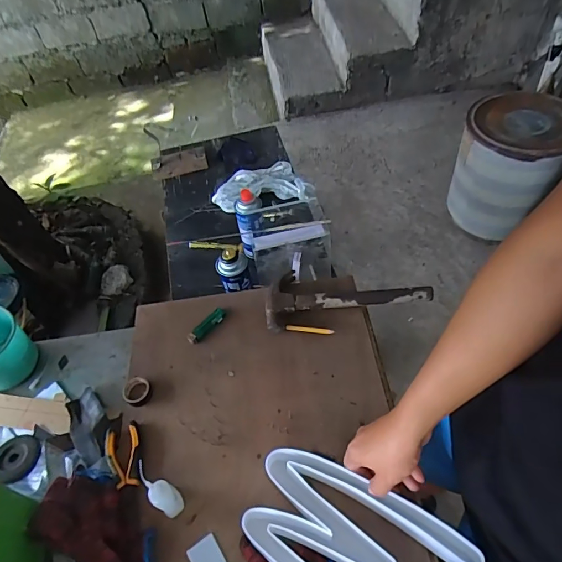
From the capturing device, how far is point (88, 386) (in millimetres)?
738

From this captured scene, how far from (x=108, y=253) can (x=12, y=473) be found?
120.3cm

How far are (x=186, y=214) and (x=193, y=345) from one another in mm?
574

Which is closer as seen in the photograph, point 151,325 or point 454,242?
point 151,325

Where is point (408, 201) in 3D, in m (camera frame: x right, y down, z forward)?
(0.599, -0.375, 2.011)

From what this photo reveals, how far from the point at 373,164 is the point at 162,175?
123.8 centimetres

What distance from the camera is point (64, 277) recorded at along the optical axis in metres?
1.606

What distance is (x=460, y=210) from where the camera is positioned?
5.968 feet

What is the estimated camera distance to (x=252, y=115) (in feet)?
8.627

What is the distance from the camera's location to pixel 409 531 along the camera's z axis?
54.0cm

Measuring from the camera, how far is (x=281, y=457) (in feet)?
1.947

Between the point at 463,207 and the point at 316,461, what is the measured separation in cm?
150.7

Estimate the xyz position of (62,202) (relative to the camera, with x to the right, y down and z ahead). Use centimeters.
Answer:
(-98.6, -35.3, 192.9)

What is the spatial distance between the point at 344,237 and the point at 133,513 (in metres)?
1.471

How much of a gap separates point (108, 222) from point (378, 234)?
118.4 centimetres

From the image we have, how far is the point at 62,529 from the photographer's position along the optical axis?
55.2 cm

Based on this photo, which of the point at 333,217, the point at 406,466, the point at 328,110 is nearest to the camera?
the point at 406,466

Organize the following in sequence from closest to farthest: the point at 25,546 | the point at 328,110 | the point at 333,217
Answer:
the point at 25,546, the point at 333,217, the point at 328,110

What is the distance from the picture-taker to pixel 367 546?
518mm

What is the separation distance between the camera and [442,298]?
1682 millimetres

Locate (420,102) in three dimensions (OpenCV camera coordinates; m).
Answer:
(0.795, -1.019, 2.438)

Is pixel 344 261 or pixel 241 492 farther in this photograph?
pixel 344 261

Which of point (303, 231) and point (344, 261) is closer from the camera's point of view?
point (303, 231)
